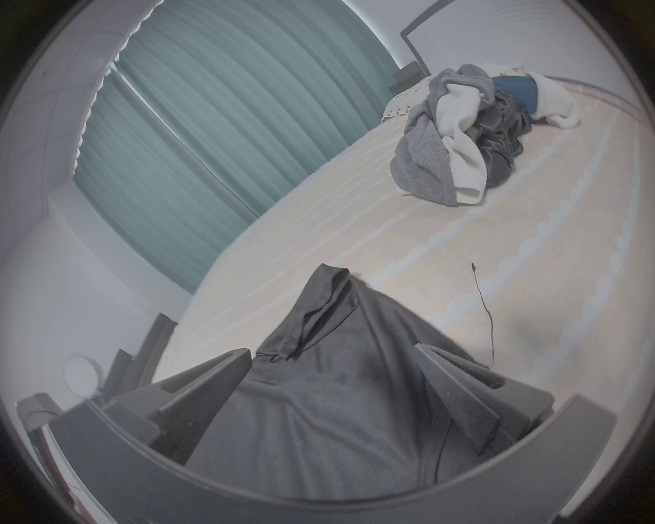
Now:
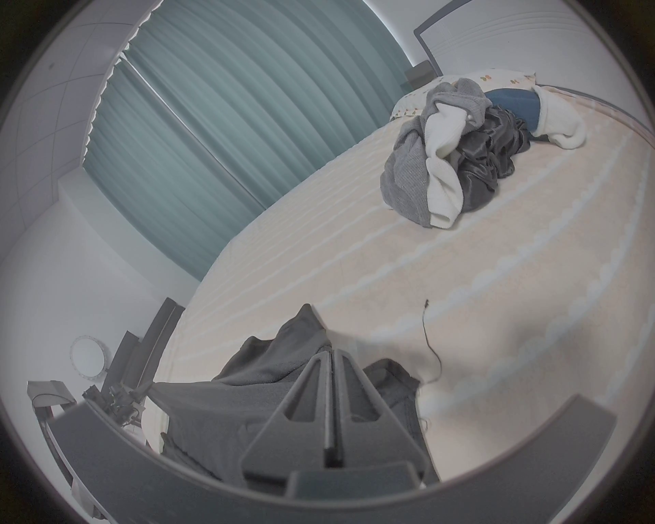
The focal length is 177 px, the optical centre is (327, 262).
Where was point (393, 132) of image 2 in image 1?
[388, 130]
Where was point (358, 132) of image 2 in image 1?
[349, 136]
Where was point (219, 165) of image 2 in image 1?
[210, 174]
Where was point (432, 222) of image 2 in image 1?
[458, 199]
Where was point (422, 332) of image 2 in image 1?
[483, 311]
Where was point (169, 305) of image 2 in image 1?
[162, 321]
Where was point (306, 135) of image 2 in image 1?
[298, 141]
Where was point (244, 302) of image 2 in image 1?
[243, 310]
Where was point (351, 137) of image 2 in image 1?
[343, 142]
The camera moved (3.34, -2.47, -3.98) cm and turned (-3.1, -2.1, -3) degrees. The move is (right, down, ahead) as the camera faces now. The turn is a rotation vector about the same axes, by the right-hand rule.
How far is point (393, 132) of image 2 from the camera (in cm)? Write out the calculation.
In image 1: (388, 130)
Lens distortion: too large to triangulate
Depth ≈ 63.1 cm
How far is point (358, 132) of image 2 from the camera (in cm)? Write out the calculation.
In image 1: (349, 136)
Lens distortion: too large to triangulate
Depth ≈ 119.5 cm
